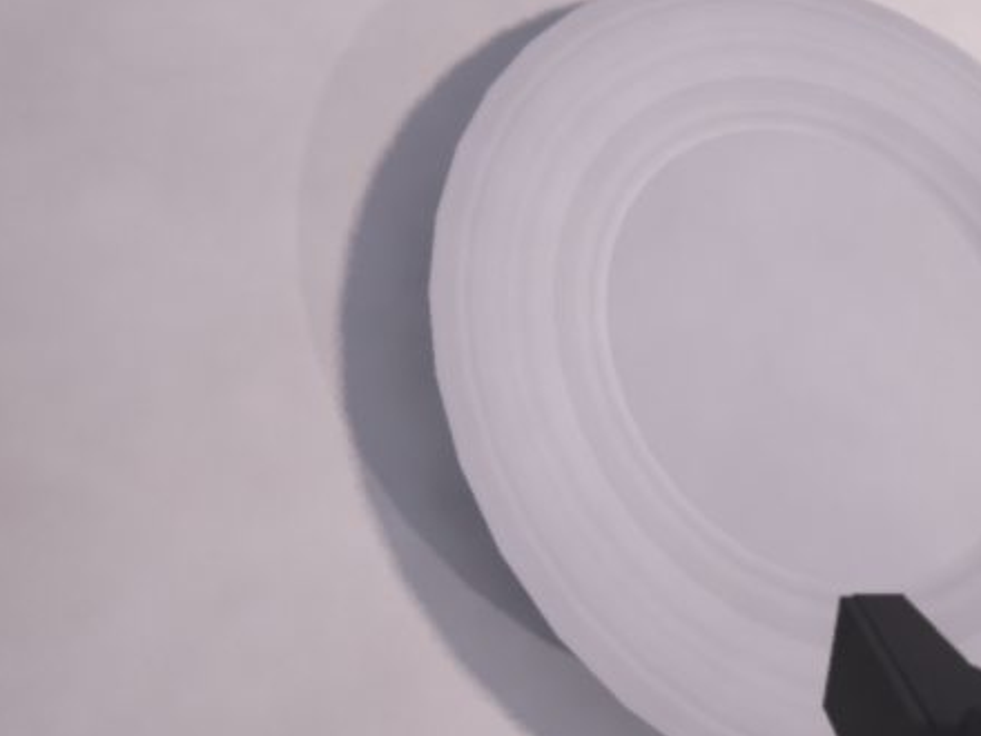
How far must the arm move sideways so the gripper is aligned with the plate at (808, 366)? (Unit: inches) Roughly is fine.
4in to the right.

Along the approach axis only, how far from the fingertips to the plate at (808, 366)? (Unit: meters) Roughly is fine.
About 0.17m.

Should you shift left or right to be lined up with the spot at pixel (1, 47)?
Left.

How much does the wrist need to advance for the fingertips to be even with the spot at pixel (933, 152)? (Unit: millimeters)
About 229mm.

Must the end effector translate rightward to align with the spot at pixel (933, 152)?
Yes.

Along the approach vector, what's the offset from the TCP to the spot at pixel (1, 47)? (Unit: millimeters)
About 175mm.

